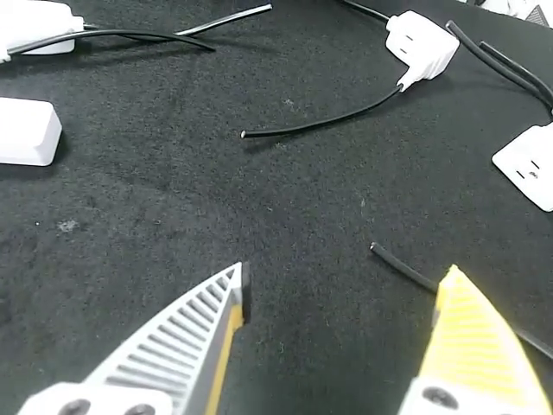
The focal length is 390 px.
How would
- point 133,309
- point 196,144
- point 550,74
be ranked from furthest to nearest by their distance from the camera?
point 550,74
point 196,144
point 133,309

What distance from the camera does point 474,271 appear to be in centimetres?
21.7

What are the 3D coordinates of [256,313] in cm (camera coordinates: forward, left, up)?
(18.3, 0.6, -5.2)

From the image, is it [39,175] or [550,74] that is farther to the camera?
[550,74]

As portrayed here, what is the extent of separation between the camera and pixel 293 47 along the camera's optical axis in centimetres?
29.2

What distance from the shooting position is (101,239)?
0.189 meters

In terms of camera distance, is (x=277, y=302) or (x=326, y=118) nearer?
(x=277, y=302)

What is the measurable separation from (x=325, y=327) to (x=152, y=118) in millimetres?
153

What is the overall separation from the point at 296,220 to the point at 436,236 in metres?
0.082

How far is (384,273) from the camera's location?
0.207 m

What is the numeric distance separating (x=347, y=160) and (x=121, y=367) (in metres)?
0.186

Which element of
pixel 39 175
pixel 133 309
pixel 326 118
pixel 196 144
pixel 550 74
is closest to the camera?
pixel 133 309

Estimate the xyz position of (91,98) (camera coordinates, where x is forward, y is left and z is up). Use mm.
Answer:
(234, 105, 62)

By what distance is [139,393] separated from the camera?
0.250ft

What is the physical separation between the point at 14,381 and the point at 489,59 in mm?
376

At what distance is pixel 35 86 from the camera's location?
23.2cm

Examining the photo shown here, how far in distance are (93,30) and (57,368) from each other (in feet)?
0.651

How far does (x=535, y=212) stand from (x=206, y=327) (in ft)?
0.773

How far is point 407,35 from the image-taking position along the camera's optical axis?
0.293m

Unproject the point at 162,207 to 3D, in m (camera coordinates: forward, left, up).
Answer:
(0.203, 0.055, -0.003)

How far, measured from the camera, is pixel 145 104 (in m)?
0.239

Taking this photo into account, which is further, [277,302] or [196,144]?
[196,144]

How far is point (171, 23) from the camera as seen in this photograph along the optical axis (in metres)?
0.283
